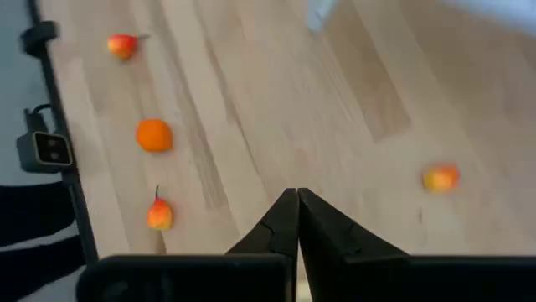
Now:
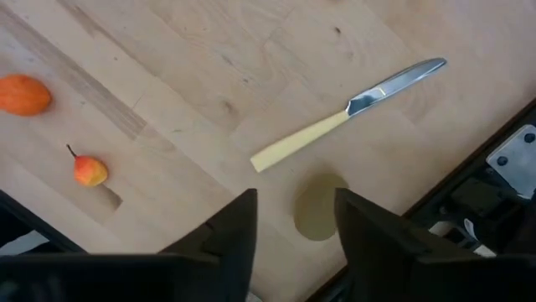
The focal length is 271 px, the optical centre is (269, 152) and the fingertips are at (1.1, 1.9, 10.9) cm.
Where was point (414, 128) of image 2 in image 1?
out of view
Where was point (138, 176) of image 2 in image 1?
[193, 239]
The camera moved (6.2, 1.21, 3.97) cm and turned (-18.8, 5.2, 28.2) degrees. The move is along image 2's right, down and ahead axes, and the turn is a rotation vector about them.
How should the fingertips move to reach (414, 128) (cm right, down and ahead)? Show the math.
Same point in image 1: out of view, so can't triangulate
Depth ≈ 28.3 cm
Right of the camera = (x - centre x) * depth / focal length = (414 - 269) * 28.3 / 271 = 15.1 cm
Down from the camera = (y - centre y) * depth / focal length = (128 - 152) * 28.3 / 271 = -2.5 cm
From the fingertips = (right, down, depth) - fingertips = (15.1, -2.5, 28.3) - (1.1, 1.9, 10.9) = (14.0, -4.4, 17.4) cm
Between the fingers? no
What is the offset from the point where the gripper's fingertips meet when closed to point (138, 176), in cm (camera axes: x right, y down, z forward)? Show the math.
Same point in image 1: (193, 239)
Lens distortion: small
Without the rotation = (193, 239) rotated by (18.8, -5.2, -28.2) degrees = (200, 181)
Disparity in x = 200 - 138 = 62 px
Pixels from centre = 200 - 269 = -69 px
Depth = (focal length * move right - pixels from centre * move ahead) / disparity = (271 * 6.2 - (-69) * 3.97) / 62 = (1680.2 - (-273.93)) / 62 = 1954.13 / 62 = 31.5 cm
Right of the camera = (x - centre x) * depth / focal length = (138 - 269) * 31.5 / 271 = -15.2 cm
Down from the camera = (y - centre y) * depth / focal length = (176 - 152) * 31.5 / 271 = 2.8 cm
From the fingertips = (right, down, depth) - fingertips = (-15.2, 2.8, 31.5) - (1.1, 1.9, 10.9) = (-16.3, 0.9, 20.6) cm
Between the fingers? no
